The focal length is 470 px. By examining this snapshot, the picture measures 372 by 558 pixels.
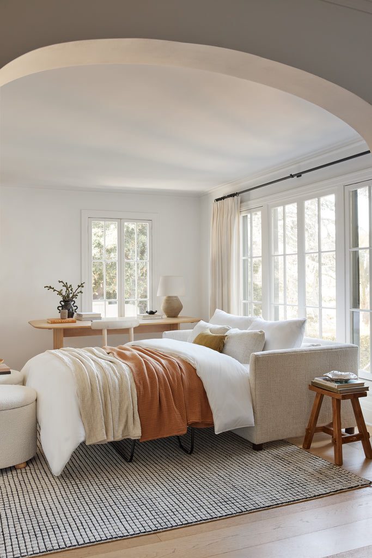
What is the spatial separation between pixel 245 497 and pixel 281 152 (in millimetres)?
3415

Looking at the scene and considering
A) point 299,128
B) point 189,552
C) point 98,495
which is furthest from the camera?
point 299,128

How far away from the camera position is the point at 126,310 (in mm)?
7035

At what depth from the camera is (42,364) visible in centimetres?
369

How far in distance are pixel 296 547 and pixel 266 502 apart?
463mm

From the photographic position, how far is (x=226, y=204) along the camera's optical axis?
21.1 feet

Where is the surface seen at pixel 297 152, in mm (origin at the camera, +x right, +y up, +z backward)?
(1147, 1307, -4887)

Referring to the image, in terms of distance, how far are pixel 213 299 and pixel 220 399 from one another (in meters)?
3.31

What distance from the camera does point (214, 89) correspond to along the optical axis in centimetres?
324

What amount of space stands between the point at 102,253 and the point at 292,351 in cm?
391

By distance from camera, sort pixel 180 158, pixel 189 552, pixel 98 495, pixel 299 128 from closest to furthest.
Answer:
pixel 189 552 < pixel 98 495 < pixel 299 128 < pixel 180 158

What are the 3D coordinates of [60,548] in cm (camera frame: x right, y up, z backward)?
(-60, -129, -226)

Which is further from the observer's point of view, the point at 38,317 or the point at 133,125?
the point at 38,317

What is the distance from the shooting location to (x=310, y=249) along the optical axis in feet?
16.6

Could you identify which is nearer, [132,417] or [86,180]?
[132,417]

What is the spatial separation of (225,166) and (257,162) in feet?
1.27

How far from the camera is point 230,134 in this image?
14.1 feet

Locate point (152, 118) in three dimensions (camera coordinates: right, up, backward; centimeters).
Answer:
(-27, 130, -384)

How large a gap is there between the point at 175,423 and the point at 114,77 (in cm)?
236

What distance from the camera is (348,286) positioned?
14.7ft

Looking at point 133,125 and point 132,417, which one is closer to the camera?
point 132,417

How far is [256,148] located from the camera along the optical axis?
4.73 m

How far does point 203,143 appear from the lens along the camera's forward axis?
454 centimetres
